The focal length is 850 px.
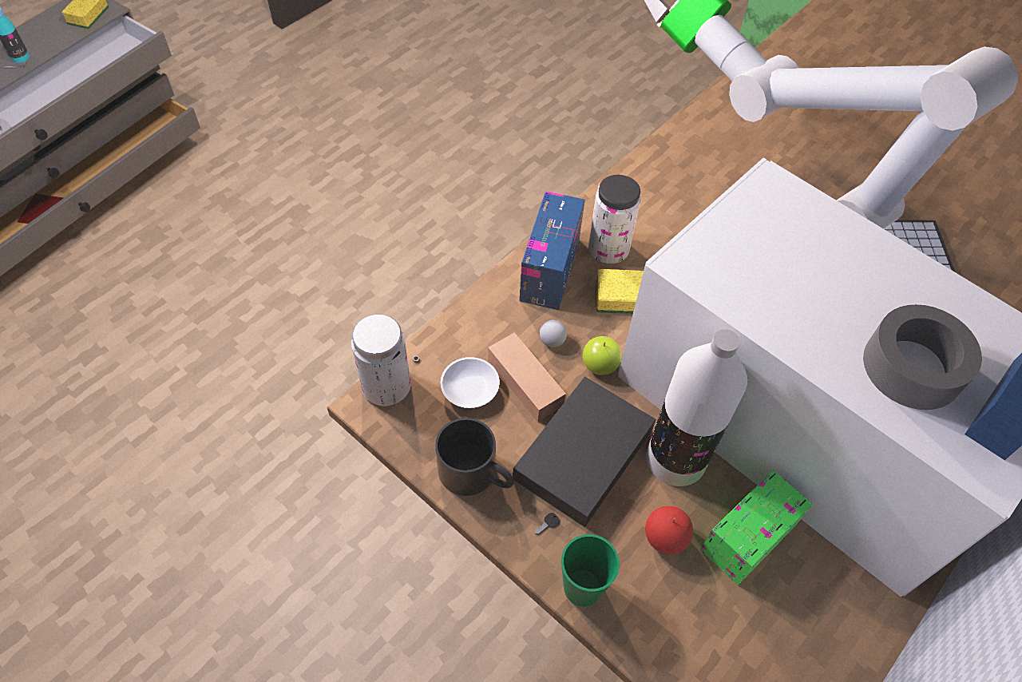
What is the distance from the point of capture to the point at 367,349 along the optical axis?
3.824 ft

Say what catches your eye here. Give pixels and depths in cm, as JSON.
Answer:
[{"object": "block", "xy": [526, 377], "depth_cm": 127.2}]

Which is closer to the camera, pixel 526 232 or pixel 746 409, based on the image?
pixel 746 409

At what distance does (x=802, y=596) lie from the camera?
1137mm

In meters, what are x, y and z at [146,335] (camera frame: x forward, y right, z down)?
(2.307, -0.985, -0.014)

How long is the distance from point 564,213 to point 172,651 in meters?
1.30

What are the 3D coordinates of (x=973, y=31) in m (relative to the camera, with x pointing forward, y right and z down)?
(1.821, 0.987, -0.660)

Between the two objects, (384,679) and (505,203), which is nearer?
(384,679)

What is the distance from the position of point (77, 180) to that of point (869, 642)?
2369 millimetres

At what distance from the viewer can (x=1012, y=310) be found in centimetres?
106.7

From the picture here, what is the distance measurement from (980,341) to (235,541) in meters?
1.61

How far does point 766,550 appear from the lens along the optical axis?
3.583ft

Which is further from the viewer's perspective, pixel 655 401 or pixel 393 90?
pixel 393 90

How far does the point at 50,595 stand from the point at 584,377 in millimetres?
1408

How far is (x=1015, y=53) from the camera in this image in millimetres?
1782

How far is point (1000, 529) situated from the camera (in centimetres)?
108.1

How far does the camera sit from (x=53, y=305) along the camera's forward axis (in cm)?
235.4

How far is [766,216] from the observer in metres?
1.14
